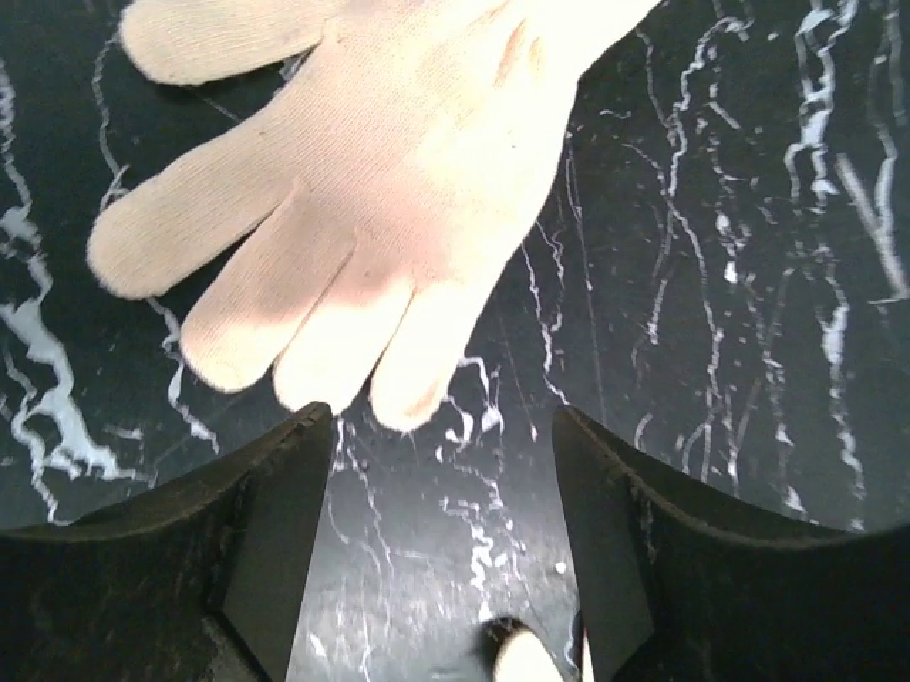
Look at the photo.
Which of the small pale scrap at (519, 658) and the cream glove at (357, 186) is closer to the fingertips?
cream glove
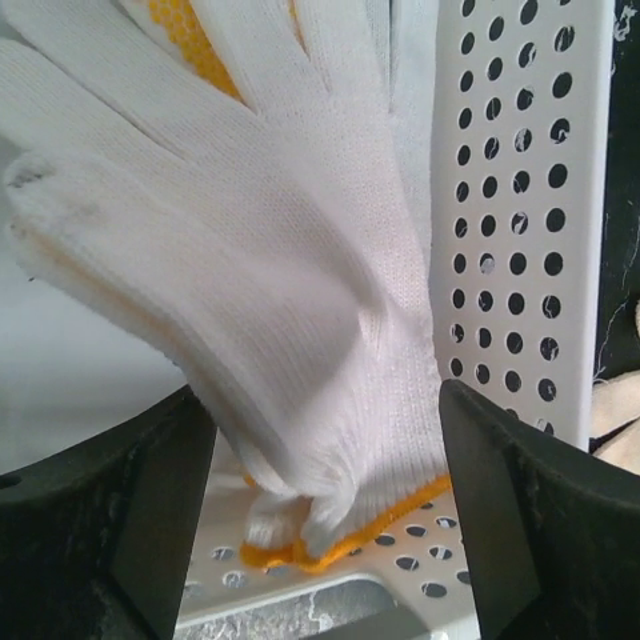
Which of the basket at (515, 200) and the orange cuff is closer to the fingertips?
orange cuff
